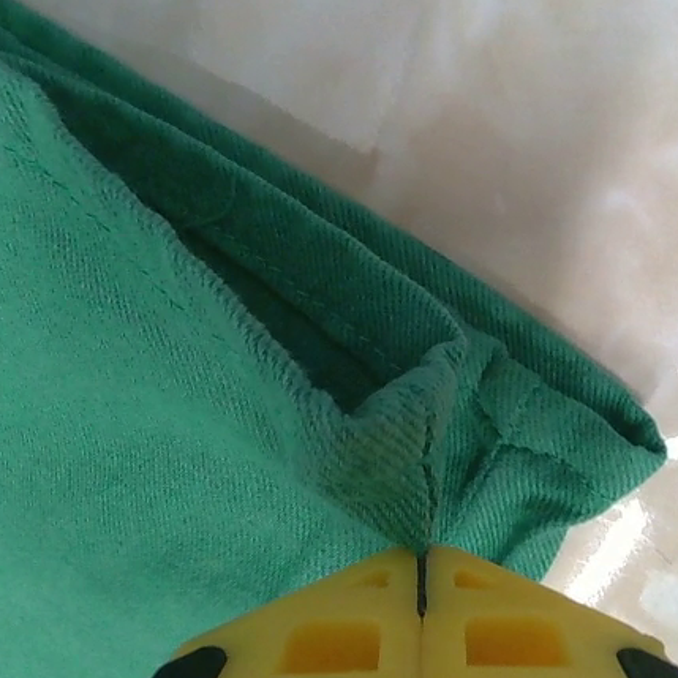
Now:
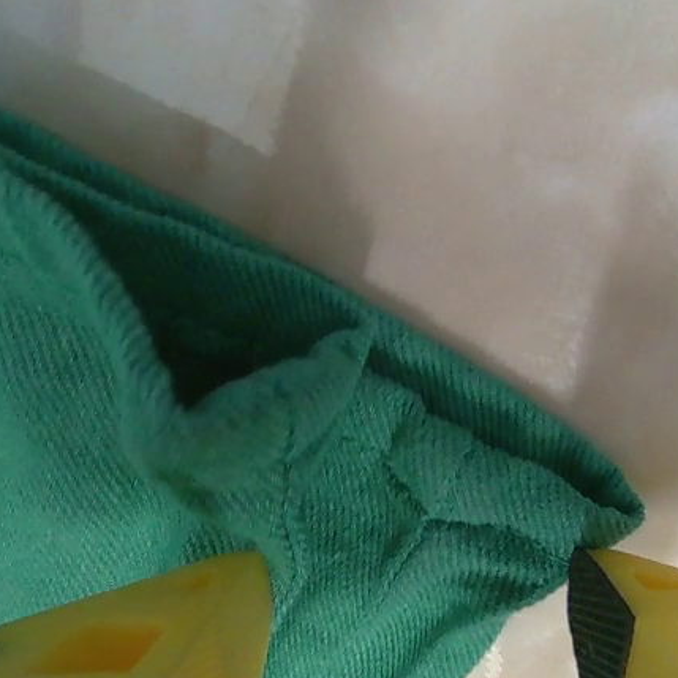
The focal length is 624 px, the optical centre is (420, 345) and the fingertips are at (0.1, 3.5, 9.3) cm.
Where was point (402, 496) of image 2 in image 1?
[484, 424]
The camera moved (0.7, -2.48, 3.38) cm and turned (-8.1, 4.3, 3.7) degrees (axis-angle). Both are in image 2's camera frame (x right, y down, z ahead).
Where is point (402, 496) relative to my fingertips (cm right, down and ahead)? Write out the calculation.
Same point in image 1: (484, 424)
Lens distortion: small
Corrected for the turn = (484, 424) rotated by (8.1, -4.3, -3.7) degrees = (439, 332)
Parallax in y = 332 - 496 = -164 px
Pixels from centre = 332 - 345 = -13 px
Depth = (focal length * move down - pixels from centre * move ahead) / parallax = (624 * (-2.48) - (-13) * 3.38) / (-164) = (-1547.52 - (-43.94)) / (-164) = -1503.58 / (-164) = 9.2 cm
Right of the camera = (x - centre x) * depth / focal length = (402 - 420) * 9.2 / 624 = -0.3 cm
Down from the camera = (y - centre y) * depth / focal length = (496 - 345) * 9.2 / 624 = 2.2 cm
From the fingertips = (right, down, depth) - fingertips = (-0.3, 2.2, 9.2) - (0.1, 3.5, 9.3) = (-0.4, -1.3, -0.1) cm
If I closed now, would that point be between the fingertips? maybe
